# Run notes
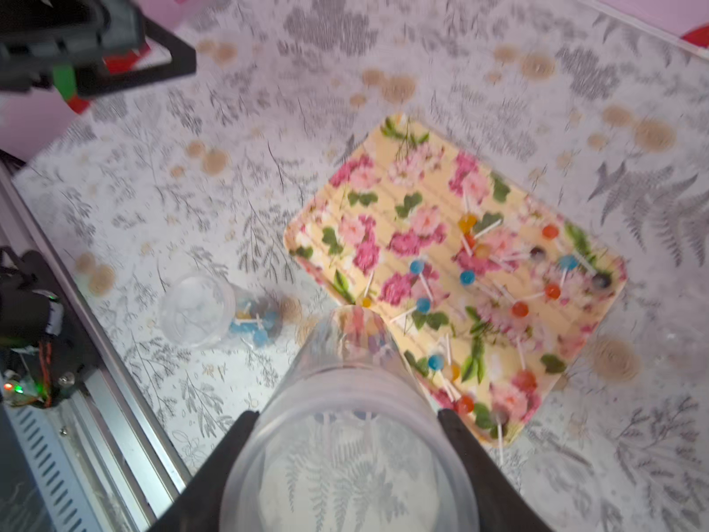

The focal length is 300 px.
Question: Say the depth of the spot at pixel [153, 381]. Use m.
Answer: 0.335m

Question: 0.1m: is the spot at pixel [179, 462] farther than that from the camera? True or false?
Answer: True

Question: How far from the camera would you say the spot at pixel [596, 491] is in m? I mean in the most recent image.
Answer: 0.266m

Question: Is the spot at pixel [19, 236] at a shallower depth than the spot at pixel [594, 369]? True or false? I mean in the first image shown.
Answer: False

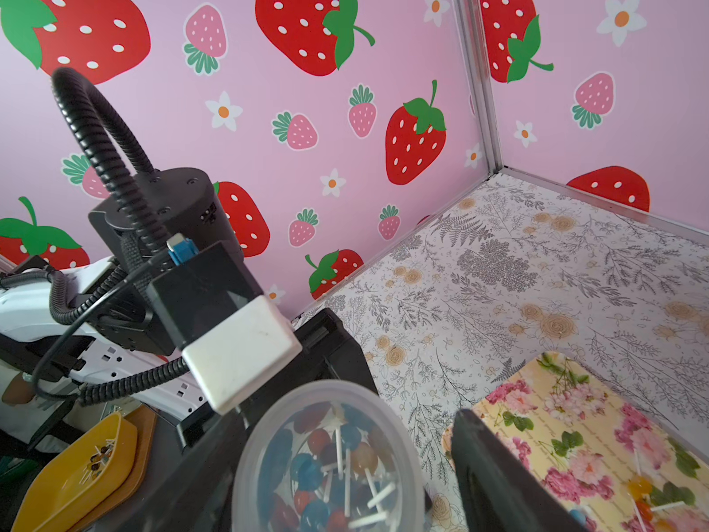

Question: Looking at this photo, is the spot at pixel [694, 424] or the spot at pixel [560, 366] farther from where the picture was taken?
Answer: The spot at pixel [560, 366]

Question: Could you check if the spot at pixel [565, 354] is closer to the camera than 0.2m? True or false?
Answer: False

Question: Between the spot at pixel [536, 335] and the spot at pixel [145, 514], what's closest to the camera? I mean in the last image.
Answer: The spot at pixel [145, 514]

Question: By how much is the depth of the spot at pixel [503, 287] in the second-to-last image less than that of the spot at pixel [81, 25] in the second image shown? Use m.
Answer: 0.124m

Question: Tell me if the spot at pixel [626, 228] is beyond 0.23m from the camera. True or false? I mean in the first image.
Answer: True

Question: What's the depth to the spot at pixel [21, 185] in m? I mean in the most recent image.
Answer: 0.497m

